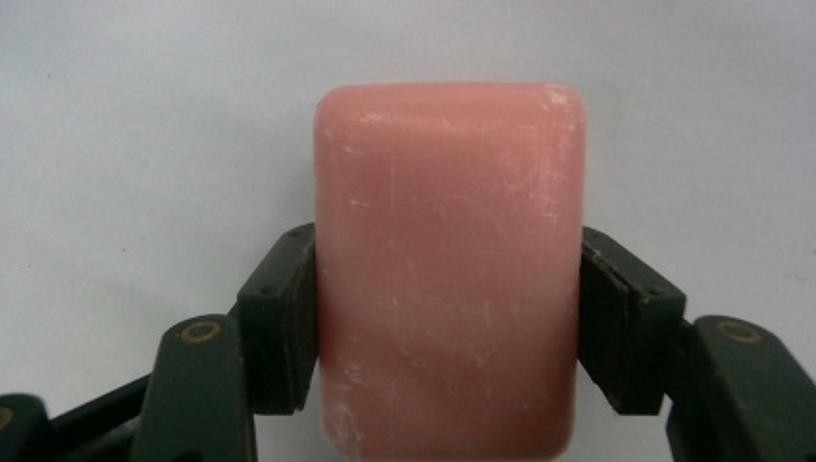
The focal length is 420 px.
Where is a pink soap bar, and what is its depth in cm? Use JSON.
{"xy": [449, 158], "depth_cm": 6.7}
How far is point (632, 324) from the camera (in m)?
0.066
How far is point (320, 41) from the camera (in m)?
0.103
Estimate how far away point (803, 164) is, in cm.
10.1
